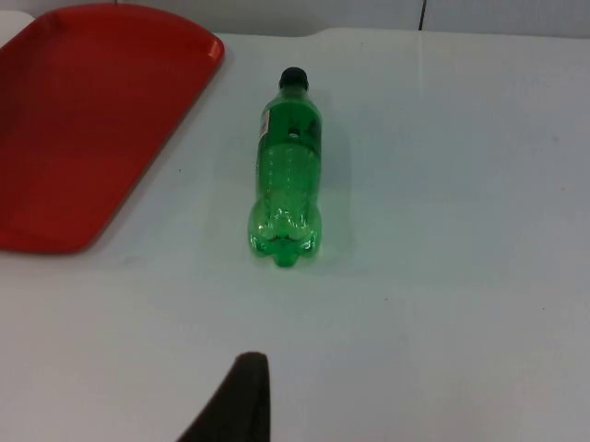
Query: If a marble started at the red tray near (101, 80) and rolled straight toward the left edge of the photo, would it cross the photo's centre line?
Result: no
Query: Suppose the lens faces south horizontally: is the red tray near (101, 80) more to the east or west of the image centre?
Result: east
